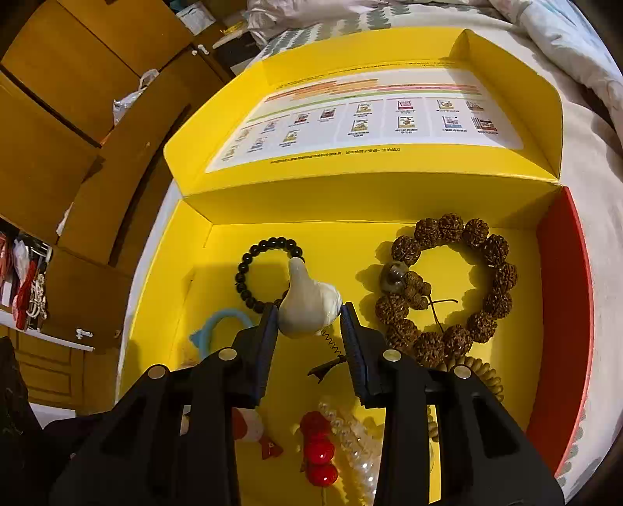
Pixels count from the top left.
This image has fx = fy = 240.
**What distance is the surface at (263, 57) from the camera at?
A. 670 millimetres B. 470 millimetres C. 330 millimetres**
B

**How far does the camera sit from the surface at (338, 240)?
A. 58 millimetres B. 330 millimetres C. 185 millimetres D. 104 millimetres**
C

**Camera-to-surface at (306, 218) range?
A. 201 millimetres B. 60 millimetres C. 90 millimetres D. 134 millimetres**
A

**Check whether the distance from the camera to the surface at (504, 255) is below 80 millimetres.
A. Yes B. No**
B

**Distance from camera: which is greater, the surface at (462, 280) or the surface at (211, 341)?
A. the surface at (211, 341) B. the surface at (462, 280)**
A

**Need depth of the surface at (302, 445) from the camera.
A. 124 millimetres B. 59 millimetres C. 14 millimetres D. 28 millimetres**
A

